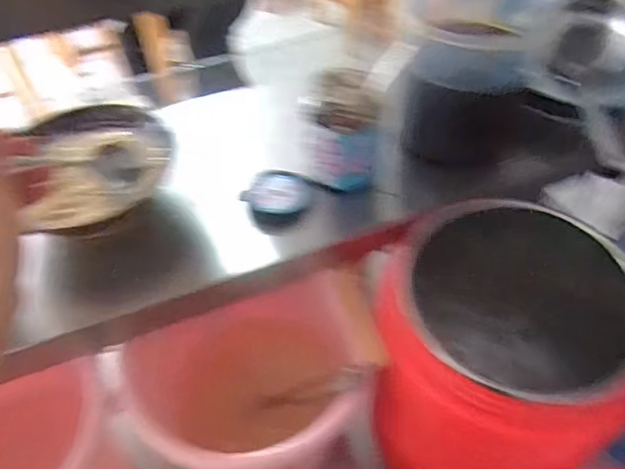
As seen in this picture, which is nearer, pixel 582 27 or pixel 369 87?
pixel 369 87

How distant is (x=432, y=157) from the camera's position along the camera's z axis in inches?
25.01

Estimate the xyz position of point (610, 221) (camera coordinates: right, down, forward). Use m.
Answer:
(0.407, -0.017, 0.707)

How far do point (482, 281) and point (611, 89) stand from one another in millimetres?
296

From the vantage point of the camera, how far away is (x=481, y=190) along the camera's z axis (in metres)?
0.625

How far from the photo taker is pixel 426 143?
633 mm

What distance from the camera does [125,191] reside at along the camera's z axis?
479 mm

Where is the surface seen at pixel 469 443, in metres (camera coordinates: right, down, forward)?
(0.144, 0.191, 0.474)

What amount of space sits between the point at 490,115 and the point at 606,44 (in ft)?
0.587

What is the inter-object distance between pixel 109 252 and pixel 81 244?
2.8 centimetres

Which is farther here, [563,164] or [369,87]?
[563,164]

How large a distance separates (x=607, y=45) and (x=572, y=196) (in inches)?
8.40

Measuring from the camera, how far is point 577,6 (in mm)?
627

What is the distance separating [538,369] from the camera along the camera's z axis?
21.93 inches

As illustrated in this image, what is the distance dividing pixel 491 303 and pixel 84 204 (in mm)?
439

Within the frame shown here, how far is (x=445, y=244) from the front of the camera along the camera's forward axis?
1.985 feet

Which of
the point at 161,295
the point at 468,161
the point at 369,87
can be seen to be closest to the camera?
the point at 369,87

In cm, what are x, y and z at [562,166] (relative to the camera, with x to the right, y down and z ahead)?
(27.2, -7.4, 56.3)

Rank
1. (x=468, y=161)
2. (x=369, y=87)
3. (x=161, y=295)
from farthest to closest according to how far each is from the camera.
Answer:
(x=468, y=161) > (x=161, y=295) > (x=369, y=87)

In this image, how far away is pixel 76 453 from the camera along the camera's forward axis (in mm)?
448

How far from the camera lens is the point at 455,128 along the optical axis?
2.018ft

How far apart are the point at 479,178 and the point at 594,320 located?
8.02 inches

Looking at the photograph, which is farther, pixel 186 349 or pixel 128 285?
pixel 186 349
